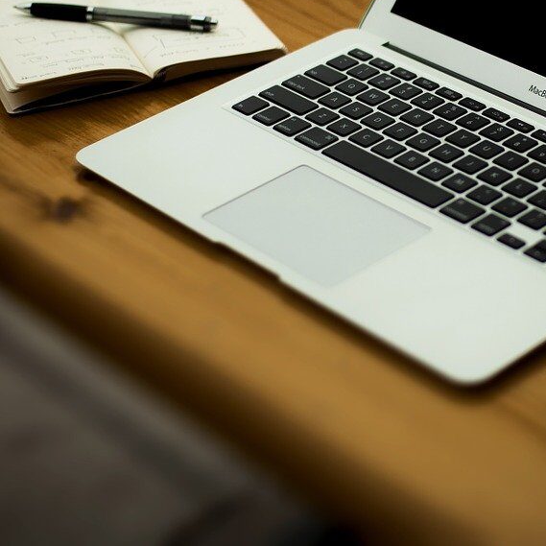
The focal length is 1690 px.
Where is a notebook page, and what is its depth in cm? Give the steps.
Pixel: (187, 3)
Opposite edges: (94, 1), (281, 44)
Span in the image = sqrt((281 - 94)^2 + (44 - 1)^2) = 192 px
Actual span ≈ 13.6 cm
Distance = focal length * actual span / span in the image = 1690 * 13.6 / 192 = 119.7 cm
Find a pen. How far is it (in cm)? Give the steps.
Pixel: (117, 15)
Opposite edges: (16, 6), (217, 23)
Span in the image = sqrt((217 - 16)^2 + (23 - 6)^2) = 202 px
Actual span ≈ 13.8 cm
Distance = focal length * actual span / span in the image = 1690 * 13.8 / 202 = 115.5 cm
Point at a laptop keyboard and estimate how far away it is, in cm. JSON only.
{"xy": [463, 159], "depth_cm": 101.7}
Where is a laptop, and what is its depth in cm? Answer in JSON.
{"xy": [538, 71], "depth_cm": 107.5}
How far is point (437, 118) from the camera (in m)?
1.054
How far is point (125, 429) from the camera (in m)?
0.999
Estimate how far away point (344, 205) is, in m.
0.984
